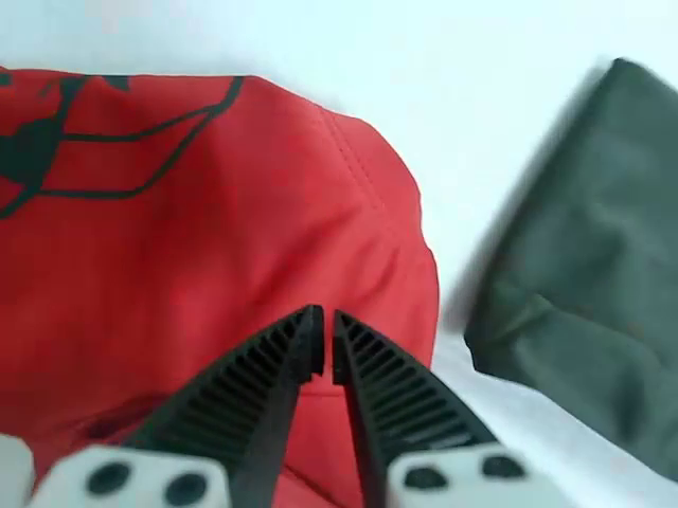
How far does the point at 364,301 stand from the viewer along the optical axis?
0.612 ft

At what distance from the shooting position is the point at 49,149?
7.12 inches

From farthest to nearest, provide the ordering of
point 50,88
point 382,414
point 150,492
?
point 50,88 > point 382,414 > point 150,492

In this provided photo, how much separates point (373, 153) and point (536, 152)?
7.6cm

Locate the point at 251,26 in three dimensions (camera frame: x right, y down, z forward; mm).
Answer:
(-41, -94, 198)

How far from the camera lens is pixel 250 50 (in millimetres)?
197

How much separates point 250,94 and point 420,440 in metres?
0.146

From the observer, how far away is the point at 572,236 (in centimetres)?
19.8

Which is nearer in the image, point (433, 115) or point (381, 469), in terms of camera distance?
point (381, 469)

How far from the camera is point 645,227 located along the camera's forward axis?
8.06 inches

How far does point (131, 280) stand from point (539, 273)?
15.9 cm

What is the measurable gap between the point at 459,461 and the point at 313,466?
0.433 feet

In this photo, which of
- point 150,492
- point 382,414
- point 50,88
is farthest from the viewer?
point 50,88

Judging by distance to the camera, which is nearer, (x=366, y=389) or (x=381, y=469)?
(x=381, y=469)

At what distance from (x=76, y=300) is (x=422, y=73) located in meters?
0.166

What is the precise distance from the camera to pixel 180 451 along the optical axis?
0.082 metres

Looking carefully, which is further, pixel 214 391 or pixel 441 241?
pixel 441 241

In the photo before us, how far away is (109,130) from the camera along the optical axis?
18.3 cm

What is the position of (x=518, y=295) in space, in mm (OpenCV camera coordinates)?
(67, 16, 189)

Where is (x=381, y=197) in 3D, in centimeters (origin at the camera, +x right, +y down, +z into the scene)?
(1.3, -2.3, 19.5)

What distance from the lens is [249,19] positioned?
0.649 feet

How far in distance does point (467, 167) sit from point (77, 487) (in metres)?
0.182

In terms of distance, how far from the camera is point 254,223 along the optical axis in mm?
178
